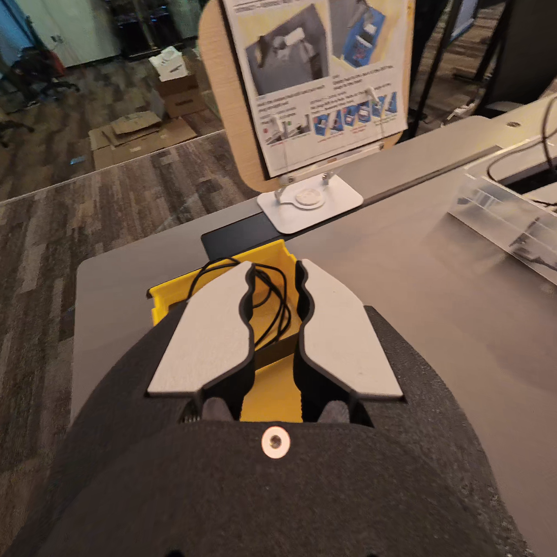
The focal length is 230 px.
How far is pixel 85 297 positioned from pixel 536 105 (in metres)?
1.461

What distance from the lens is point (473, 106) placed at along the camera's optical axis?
2169 mm

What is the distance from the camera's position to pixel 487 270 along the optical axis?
1.390ft

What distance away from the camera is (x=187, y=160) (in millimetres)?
2204

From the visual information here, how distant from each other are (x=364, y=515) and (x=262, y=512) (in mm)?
18

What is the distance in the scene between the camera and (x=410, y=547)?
1.46 inches

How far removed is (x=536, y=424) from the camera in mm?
291

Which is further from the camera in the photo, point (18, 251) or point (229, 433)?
point (18, 251)

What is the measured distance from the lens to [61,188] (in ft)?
7.049

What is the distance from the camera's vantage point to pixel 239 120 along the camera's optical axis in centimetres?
34.5

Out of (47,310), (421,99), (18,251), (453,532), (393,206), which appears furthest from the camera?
(18,251)

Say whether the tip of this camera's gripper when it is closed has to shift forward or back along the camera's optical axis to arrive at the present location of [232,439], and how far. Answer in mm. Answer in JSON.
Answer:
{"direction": "back", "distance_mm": 94}

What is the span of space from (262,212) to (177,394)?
0.544m

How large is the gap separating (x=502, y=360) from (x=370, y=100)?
45.9cm

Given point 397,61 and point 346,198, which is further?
point 346,198

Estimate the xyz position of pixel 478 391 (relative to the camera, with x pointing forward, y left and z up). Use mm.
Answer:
(317, -272, -153)

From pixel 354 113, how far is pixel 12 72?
222.40 inches

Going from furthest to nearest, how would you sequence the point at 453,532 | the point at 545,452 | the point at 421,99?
the point at 421,99 → the point at 545,452 → the point at 453,532

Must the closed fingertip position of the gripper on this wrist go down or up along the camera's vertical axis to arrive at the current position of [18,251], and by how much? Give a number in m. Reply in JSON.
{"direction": "up", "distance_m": 0.183}

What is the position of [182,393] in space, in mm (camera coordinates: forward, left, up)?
(62, 26, -31)

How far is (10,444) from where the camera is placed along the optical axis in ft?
3.228

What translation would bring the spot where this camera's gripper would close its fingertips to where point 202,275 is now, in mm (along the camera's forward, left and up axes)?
(193, 109, -4)

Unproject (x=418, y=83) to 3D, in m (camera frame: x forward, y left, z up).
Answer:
(2.678, -1.607, 2.232)

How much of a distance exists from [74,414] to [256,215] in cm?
48.5

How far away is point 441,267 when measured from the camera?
0.435m

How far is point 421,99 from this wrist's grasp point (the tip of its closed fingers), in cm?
119.2

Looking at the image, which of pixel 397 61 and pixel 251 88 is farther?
pixel 397 61
